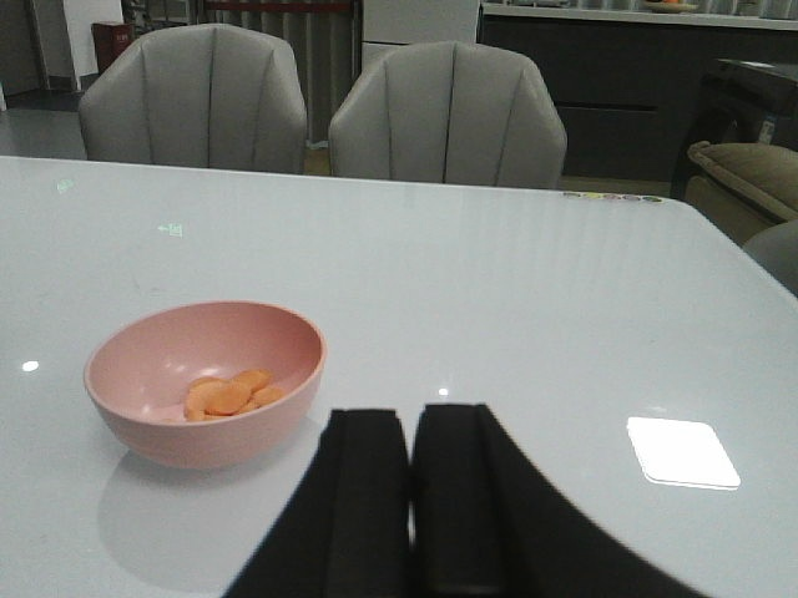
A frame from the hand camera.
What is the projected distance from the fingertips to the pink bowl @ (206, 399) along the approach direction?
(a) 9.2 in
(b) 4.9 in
(a)
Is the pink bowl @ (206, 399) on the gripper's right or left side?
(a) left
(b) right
(a)
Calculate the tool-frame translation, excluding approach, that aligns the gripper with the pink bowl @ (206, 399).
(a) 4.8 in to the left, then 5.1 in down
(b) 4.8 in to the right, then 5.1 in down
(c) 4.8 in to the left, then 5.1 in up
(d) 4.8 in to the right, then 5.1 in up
(a)
